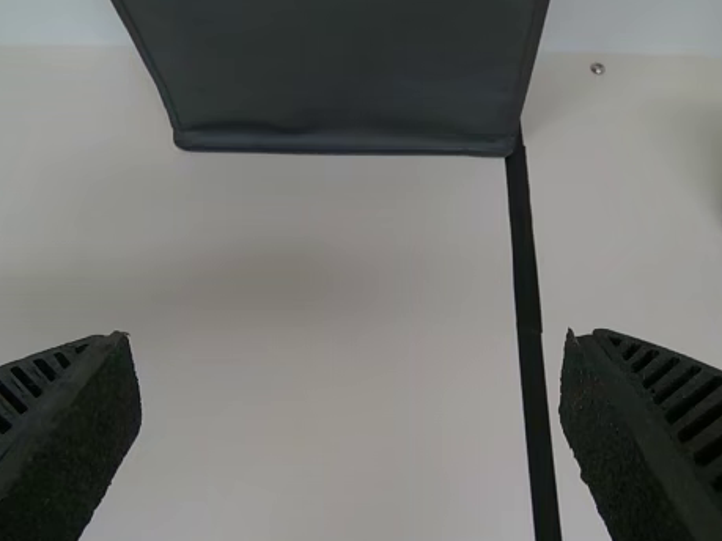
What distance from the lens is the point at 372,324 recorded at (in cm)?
47.1

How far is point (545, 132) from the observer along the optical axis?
1.816ft

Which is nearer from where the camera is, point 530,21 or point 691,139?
point 530,21

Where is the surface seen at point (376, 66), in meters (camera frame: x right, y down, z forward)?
(0.012, -0.153, 0.474)

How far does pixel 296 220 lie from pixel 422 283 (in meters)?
0.118

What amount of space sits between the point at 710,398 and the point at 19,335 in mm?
501

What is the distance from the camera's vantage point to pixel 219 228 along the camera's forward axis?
51.7cm

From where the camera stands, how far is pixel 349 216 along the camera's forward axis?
0.518 meters

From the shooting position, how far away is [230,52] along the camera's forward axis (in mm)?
470

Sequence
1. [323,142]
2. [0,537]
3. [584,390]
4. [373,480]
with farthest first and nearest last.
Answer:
1. [323,142]
2. [373,480]
3. [584,390]
4. [0,537]

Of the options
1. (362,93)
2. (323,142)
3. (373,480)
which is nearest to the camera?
(373,480)

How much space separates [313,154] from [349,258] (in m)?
0.109

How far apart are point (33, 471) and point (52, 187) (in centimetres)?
52.0

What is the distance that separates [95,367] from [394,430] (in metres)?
0.351

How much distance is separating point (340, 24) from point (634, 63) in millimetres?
316

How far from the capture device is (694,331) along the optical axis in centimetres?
45.8

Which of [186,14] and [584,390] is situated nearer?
[584,390]

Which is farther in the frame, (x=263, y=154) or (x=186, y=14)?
(x=263, y=154)

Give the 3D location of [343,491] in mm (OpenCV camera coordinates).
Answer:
(-12, 150, 412)

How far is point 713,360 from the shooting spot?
0.447 m

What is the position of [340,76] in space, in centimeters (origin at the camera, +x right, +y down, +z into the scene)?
(-1.5, -14.8, 48.4)

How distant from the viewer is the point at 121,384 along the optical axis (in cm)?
10.9

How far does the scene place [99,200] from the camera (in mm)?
534
